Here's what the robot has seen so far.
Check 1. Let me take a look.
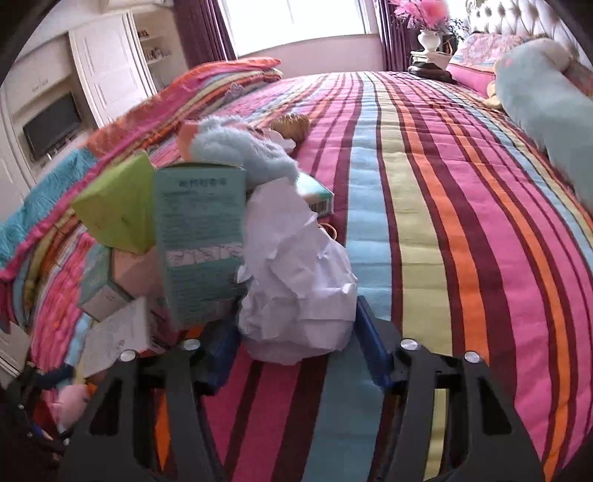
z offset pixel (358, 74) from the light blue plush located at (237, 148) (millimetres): 719
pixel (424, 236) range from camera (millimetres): 147
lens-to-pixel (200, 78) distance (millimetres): 636
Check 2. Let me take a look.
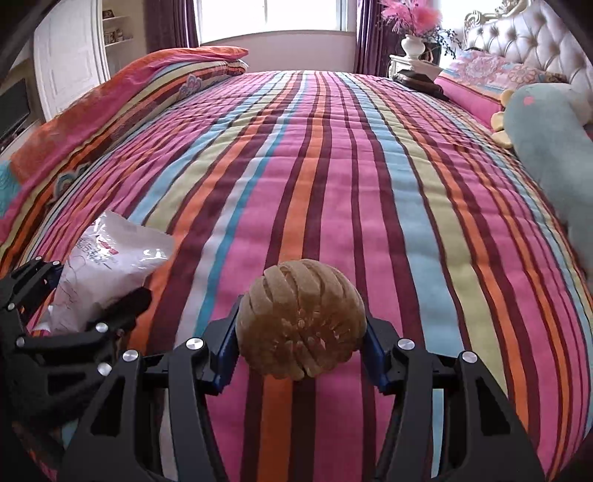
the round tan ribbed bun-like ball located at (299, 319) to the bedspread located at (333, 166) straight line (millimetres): 194
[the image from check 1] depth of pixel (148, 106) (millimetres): 527
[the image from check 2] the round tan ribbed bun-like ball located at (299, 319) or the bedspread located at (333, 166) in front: round tan ribbed bun-like ball
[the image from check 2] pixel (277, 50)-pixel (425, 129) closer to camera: pixel (425, 129)
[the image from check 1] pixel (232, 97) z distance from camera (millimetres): 793
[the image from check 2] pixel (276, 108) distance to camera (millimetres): 400
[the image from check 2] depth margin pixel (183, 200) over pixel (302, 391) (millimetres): 105
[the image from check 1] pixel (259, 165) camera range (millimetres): 125
